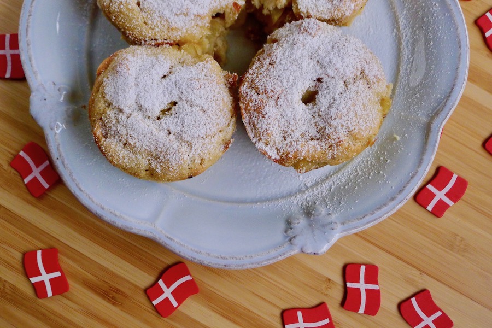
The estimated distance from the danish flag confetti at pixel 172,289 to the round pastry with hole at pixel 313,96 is 13.9 centimetres.
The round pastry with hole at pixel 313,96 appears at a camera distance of 26.7 centimetres.
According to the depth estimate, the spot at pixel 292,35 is 26.4 centimetres from the camera.
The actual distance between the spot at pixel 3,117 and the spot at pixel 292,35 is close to 17.8 centimetres.
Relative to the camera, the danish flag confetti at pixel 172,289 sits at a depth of 29.9 centimetres.
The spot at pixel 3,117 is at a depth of 30.3 centimetres.
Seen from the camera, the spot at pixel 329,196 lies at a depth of 29.4 centimetres.
